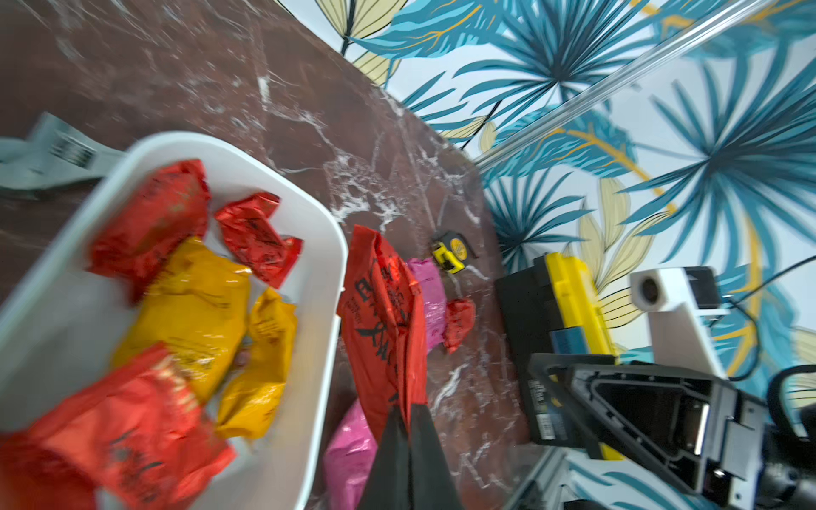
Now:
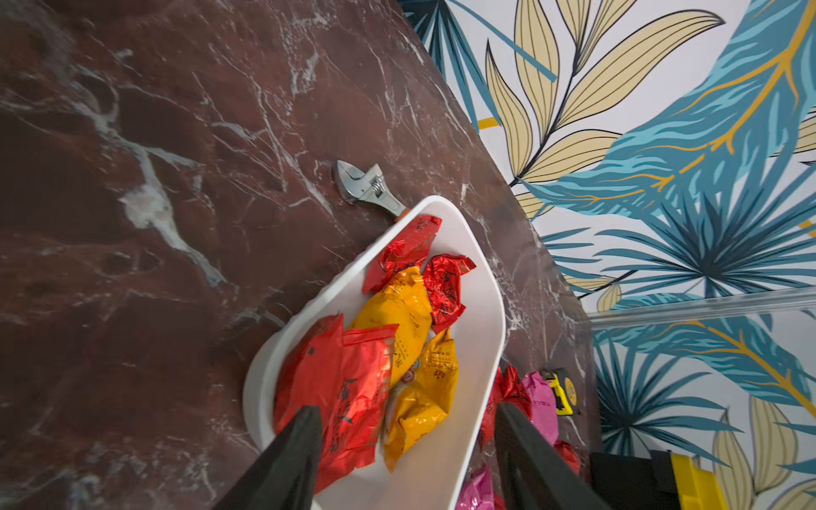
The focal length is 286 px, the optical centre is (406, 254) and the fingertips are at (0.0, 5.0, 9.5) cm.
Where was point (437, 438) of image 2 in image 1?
[293, 400]
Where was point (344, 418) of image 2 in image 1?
[145, 468]
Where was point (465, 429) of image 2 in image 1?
[314, 385]
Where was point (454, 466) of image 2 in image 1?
[310, 422]
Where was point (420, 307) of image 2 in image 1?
[222, 281]
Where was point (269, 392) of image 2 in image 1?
out of view
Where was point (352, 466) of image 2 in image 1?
[208, 478]
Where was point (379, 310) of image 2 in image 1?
[143, 327]
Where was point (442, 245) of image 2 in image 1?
[228, 186]
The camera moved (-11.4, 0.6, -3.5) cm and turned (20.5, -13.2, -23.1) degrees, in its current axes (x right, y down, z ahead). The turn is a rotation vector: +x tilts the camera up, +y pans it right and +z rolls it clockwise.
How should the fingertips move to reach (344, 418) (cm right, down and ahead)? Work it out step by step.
Match in image 1: (145, 468)
Lens distortion: small
With the camera's turn undone = (145, 468) rotated by (-20.5, 13.2, 23.1) degrees = (111, 468)
Shift in x = 111 - 344 = -233 px
Pixels from centre = 111 - 406 = -295 px
Depth = (focal length * move right - pixels from centre * move ahead) / shift = (286 * (-11.4) - (-295) * (-3.5)) / (-233) = (-3260.4 - 1032.5) / (-233) = -4292.9 / (-233) = 18.4 cm
Right of the camera: about -4.0 cm
Down from the camera: about 9.9 cm
From the fingertips = (right, down, depth) - fingertips = (-4.0, 9.9, 18.4) - (0.0, 5.0, 9.5) = (-4.0, 4.9, 8.9) cm
Is that point where the fingertips would close? no
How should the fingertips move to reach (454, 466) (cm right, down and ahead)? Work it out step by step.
Match in image 1: (310, 422)
Lens distortion: small
With the camera's turn undone = (310, 422) rotated by (-20.5, 13.2, 23.1) degrees = (269, 518)
Shift in x = 269 - 454 = -185 px
Pixels from centre = 269 - 406 = -137 px
Depth = (focal length * move right - pixels from centre * move ahead) / shift = (286 * (-11.4) - (-137) * (-3.5)) / (-185) = (-3260.4 - 479.5) / (-185) = -3739.9 / (-185) = 20.2 cm
Right of the camera: about 3.4 cm
Down from the camera: about 14.1 cm
From the fingertips = (right, down, depth) - fingertips = (3.4, 14.1, 20.2) - (0.0, 5.0, 9.5) = (3.4, 9.1, 10.7) cm
Is that point where the fingertips would close? no
